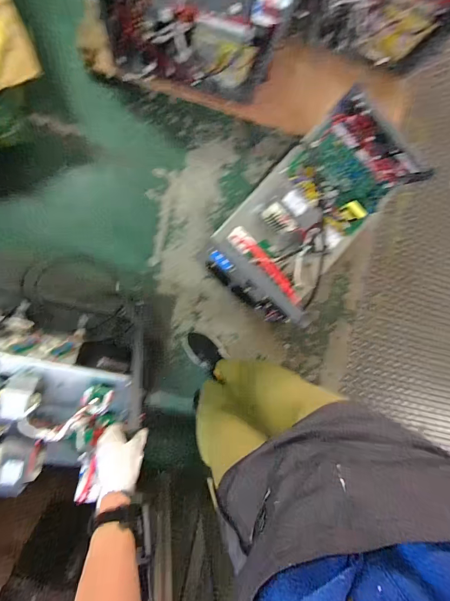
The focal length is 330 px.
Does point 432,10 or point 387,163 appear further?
point 432,10

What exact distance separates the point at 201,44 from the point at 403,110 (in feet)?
2.61

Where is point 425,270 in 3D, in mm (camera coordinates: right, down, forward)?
(835, -123, 1380)

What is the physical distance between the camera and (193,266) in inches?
47.26

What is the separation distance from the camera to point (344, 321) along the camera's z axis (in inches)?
50.69

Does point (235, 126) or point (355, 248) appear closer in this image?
point (235, 126)

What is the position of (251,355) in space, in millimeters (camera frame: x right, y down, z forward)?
(100, 210, 1257)

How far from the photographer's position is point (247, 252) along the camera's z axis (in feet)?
2.39

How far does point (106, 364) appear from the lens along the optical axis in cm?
84.2

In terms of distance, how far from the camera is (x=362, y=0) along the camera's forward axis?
1.02 metres

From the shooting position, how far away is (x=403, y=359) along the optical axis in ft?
4.55

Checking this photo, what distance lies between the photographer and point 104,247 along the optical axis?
1193 mm

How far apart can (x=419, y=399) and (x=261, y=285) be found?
3.714 ft

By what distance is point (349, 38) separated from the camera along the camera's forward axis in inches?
42.90

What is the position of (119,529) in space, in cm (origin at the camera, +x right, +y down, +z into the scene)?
(-14.5, 31.2, 45.3)

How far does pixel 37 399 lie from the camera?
660mm

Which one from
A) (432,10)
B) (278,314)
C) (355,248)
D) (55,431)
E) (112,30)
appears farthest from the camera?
(355,248)

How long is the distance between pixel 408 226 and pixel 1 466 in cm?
157.1

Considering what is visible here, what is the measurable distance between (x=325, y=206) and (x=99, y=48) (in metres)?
0.81

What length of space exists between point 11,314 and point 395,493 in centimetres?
90.8

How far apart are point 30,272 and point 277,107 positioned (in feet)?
3.17

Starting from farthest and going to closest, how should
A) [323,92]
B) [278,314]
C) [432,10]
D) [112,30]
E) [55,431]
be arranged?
[323,92] → [432,10] → [112,30] → [278,314] → [55,431]

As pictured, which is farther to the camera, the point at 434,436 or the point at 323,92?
the point at 434,436
